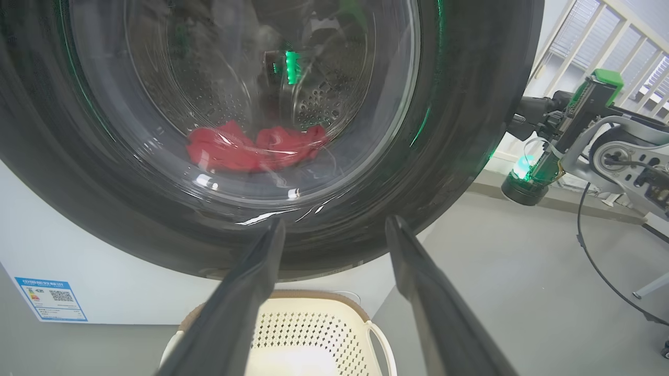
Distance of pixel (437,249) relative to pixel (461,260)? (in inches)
approx. 3.4 in

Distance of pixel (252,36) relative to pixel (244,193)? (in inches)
approx. 7.4 in

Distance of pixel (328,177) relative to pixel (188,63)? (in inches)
approx. 8.6 in

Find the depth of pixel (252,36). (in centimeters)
approx. 29.4 cm

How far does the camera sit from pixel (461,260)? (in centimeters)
approx. 83.8 cm

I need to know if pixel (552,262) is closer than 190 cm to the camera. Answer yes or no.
yes

